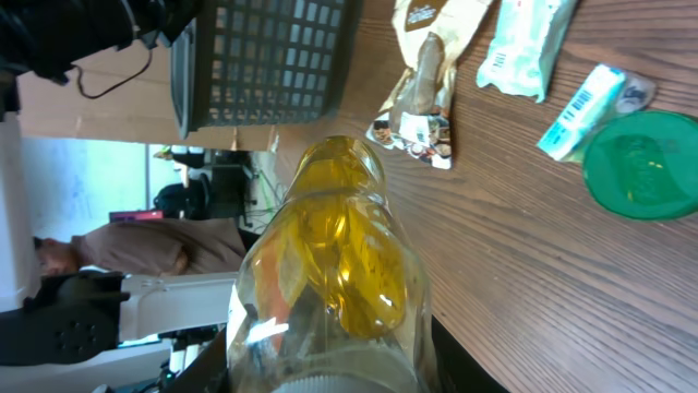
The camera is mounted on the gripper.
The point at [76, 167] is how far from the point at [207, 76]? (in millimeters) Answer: 1948 mm
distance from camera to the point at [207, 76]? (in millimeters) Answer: 507 mm
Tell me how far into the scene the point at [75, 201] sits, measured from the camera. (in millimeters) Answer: 2006 mm
